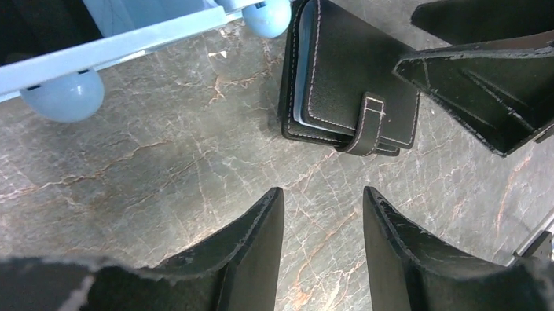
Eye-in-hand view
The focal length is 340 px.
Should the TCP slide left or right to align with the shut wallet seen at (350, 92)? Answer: Right.
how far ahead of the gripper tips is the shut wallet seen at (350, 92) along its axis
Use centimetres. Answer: 6.4 centimetres.
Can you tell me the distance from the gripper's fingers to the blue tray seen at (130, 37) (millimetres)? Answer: 97 millimetres.
